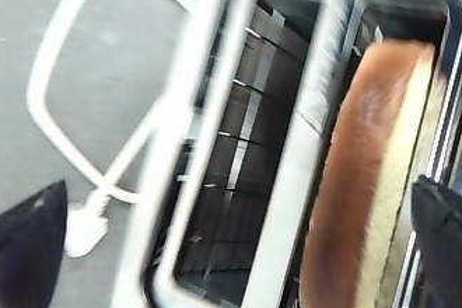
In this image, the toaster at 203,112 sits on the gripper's left.
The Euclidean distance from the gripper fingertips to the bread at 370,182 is 10.9 cm.
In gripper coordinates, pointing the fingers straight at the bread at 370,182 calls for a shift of 4.7 cm right and 4.7 cm down.
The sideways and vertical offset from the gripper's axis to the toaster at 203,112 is 1.7 cm left and 5.0 cm down.
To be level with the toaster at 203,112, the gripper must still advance 15.4 cm.
